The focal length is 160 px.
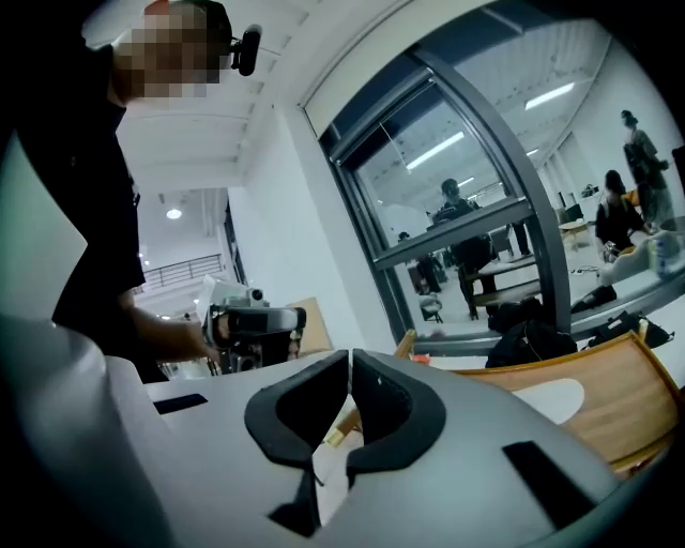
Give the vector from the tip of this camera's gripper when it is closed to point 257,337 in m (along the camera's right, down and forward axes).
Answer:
(-0.107, 0.032, 0.074)

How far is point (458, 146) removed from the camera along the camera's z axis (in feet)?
2.031

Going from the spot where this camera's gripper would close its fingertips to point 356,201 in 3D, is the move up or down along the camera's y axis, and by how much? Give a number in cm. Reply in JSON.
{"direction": "up", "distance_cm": 50.8}

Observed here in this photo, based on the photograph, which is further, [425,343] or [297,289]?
[297,289]

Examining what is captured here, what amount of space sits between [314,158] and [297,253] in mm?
661

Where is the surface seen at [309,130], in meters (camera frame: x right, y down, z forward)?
(-0.296, -1.094, 1.005)

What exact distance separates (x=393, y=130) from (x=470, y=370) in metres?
1.229

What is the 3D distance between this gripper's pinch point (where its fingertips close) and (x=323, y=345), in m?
1.087

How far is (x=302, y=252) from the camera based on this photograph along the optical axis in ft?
3.440

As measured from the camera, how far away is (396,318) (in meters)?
1.027

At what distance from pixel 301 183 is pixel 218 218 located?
5773 mm

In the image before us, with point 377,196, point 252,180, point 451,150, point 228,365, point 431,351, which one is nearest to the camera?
point 228,365

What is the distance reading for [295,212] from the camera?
1006 mm

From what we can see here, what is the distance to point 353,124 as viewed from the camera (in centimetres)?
85.2

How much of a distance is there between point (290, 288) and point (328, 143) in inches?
46.88

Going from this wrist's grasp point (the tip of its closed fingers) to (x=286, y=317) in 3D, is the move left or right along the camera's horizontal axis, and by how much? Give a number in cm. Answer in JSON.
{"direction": "left", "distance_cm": 5.8}

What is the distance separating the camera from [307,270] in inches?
41.49

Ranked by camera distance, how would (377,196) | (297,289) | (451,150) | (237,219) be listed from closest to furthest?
1. (451,150)
2. (377,196)
3. (297,289)
4. (237,219)

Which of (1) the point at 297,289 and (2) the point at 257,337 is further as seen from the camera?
(1) the point at 297,289

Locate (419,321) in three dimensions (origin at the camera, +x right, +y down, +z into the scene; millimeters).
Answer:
(572, 411, 1209)

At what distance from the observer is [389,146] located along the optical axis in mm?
880

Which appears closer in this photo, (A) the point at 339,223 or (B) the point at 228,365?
(B) the point at 228,365

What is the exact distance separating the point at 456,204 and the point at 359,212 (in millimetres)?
570

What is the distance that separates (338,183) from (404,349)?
103.6 centimetres

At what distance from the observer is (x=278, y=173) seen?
41.97 inches

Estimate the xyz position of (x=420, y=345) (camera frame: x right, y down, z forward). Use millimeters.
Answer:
(472, 489, 954)

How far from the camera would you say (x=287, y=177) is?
0.993 metres
